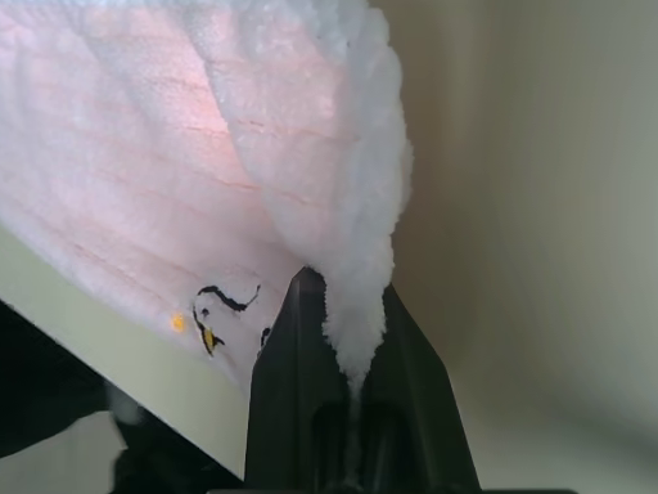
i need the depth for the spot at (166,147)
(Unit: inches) 5.8 inches or so.
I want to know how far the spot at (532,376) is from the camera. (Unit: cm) Estimated at 12.7 centimeters.
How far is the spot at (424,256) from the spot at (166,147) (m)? Around 0.082 meters, point to point.
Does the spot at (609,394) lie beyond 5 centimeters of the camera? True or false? True
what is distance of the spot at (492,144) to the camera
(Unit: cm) About 11.9 centimeters from the camera.
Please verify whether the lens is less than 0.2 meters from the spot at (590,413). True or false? True
